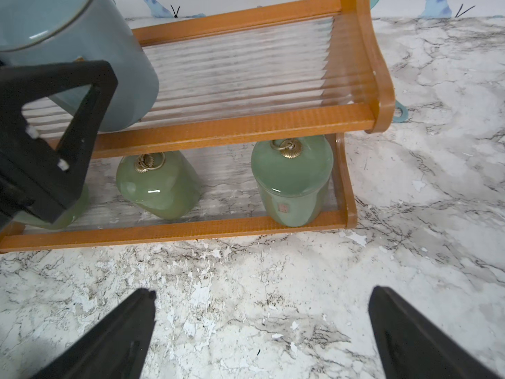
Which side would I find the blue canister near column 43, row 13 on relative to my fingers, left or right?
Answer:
Left.
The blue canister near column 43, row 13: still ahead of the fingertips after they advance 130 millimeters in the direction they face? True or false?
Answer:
False.
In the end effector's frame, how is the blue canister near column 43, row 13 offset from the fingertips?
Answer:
Left 117 millimeters, up 103 millimeters, forward 83 millimeters.
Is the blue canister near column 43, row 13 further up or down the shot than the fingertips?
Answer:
Up.
